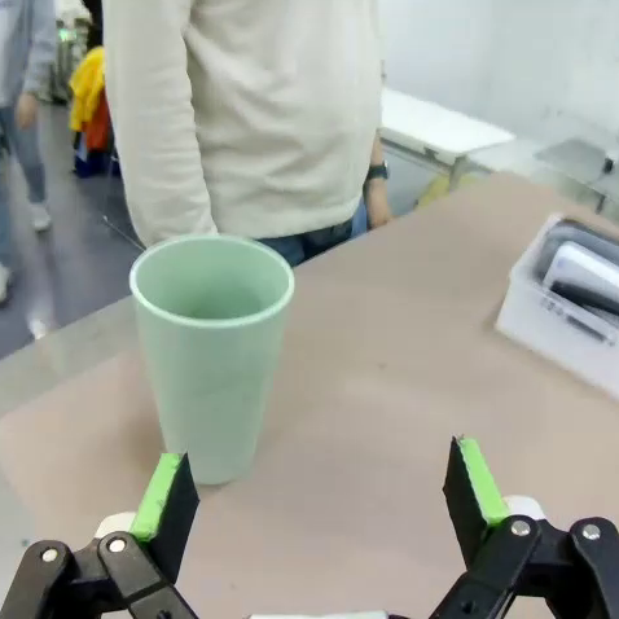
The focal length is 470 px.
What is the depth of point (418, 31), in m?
2.33
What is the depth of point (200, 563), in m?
0.28
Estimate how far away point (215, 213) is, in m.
0.60
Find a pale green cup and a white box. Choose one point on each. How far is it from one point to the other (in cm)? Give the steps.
Pale green cup: at (213, 294), depth ≈ 30.0 cm
White box: at (618, 360), depth ≈ 41.9 cm
Offset in the image plane ≈ 41.5 cm
Depth offset = 41.9 - 30.0 = 11.9 cm
Distance = sqrt(offset in the image plane^2 + depth offset^2) = sqrt(41.5^2 + 11.9^2) = 43.2 cm
